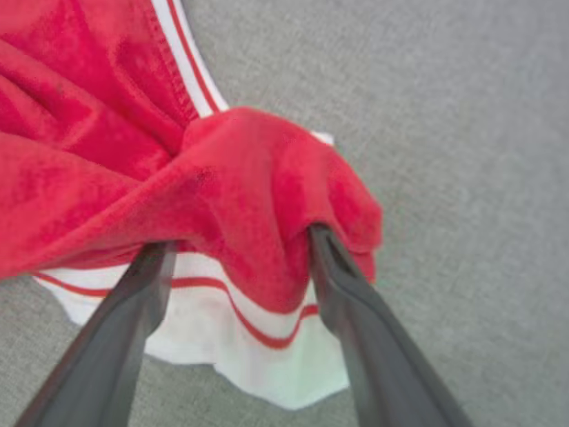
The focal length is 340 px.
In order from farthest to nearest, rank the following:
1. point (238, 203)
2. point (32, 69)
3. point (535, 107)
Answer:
point (535, 107) > point (32, 69) > point (238, 203)

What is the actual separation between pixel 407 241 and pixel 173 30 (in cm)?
13.4

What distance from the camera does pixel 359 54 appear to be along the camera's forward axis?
0.158m

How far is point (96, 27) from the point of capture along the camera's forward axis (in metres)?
0.125

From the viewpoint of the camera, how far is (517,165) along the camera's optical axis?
165mm

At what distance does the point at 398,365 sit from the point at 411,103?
12.6cm

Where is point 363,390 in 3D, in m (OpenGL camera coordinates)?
(0.016, -0.035, -0.069)

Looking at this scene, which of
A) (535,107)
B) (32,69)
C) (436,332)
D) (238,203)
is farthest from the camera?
(535,107)

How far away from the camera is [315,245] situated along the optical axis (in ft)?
0.308

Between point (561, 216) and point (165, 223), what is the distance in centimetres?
17.6

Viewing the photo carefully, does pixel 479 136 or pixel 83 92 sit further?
pixel 479 136

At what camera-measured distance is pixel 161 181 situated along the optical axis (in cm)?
8.4

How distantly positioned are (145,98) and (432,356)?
0.157 meters

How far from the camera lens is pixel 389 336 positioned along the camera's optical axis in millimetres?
71

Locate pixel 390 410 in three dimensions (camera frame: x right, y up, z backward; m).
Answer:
(0.018, -0.035, -0.061)

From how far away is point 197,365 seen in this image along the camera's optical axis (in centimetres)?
12.7

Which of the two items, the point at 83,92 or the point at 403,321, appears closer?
the point at 83,92

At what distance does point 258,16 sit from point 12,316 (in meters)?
0.167

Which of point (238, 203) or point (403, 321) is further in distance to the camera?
point (403, 321)

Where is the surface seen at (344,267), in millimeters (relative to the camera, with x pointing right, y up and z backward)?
(15, -14, -87)

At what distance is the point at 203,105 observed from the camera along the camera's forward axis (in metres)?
0.135

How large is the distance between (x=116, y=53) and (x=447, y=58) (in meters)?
0.150

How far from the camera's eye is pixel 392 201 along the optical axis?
14.9cm
